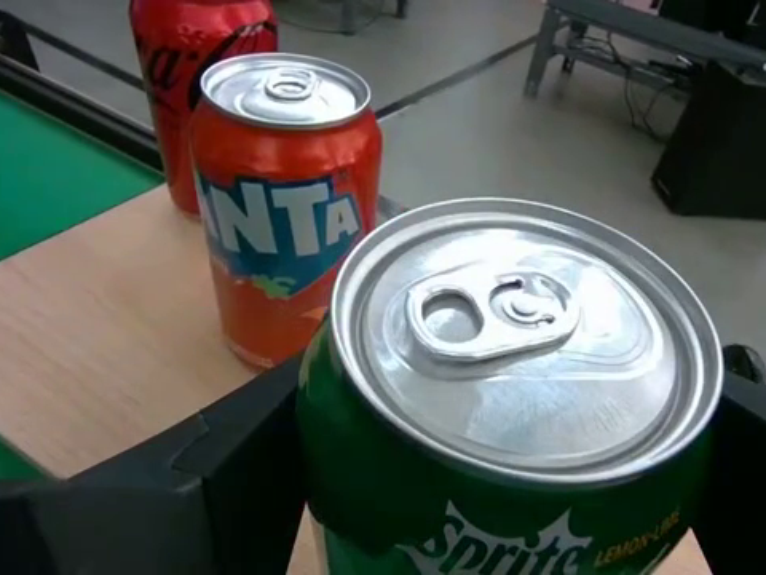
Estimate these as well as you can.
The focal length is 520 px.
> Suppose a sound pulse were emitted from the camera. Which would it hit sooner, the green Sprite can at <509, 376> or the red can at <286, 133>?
The green Sprite can
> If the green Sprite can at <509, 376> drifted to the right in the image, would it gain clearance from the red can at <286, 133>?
Yes
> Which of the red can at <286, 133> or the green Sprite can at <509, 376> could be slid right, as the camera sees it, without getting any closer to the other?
The green Sprite can
